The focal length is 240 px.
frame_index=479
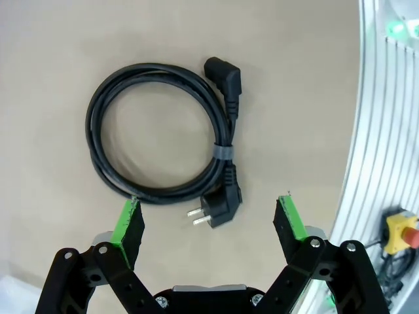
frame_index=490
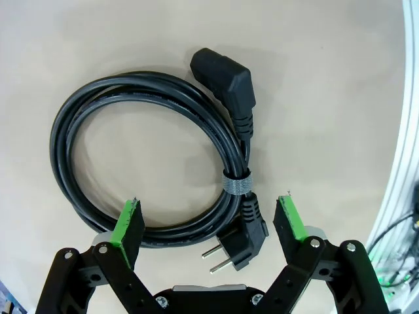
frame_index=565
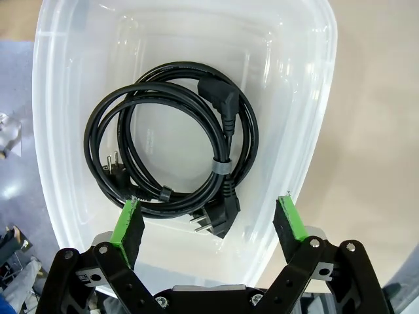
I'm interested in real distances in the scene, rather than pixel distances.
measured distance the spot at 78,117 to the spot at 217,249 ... 26cm.
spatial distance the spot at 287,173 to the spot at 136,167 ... 17cm.
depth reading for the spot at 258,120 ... 25cm.
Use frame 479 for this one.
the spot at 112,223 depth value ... 27cm.
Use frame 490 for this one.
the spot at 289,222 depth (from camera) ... 11cm.
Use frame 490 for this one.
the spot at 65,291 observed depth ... 7cm.
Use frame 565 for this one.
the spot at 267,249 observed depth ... 19cm.
